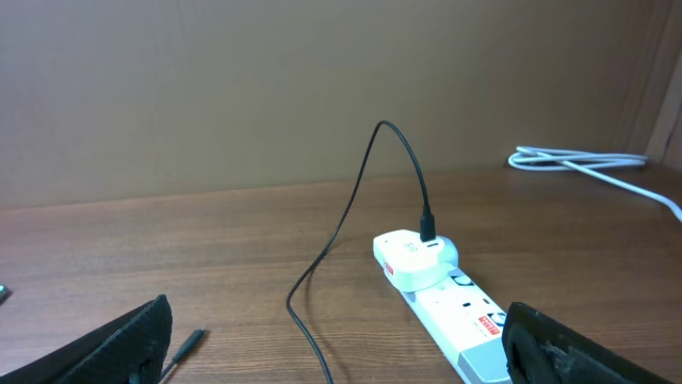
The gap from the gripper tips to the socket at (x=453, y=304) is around 10 inches.
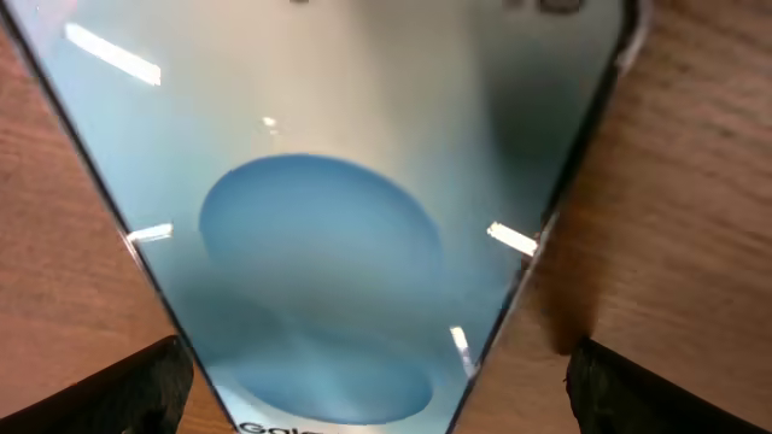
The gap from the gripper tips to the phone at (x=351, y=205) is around 2 inches.
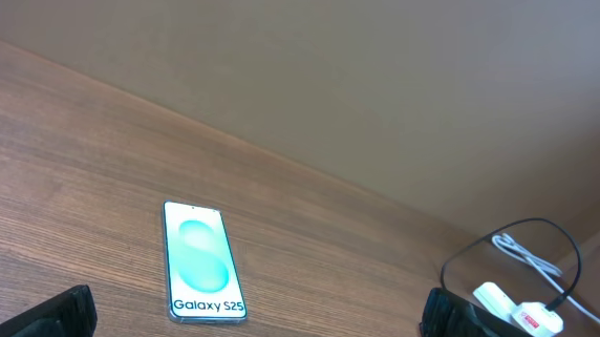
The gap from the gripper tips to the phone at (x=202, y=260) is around 10 inches.
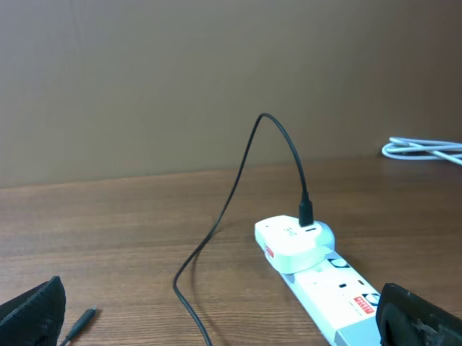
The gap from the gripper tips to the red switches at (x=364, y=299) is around 9 inches.
